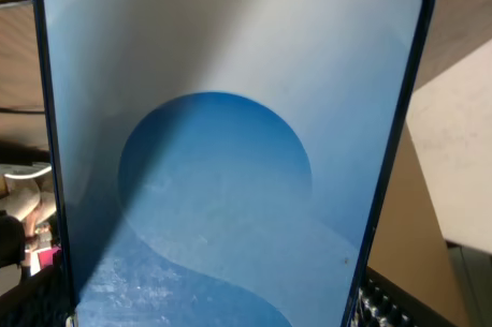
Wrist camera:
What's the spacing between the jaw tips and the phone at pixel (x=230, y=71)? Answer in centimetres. 6 centimetres in a straight line.
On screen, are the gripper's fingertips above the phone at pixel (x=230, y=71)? No.
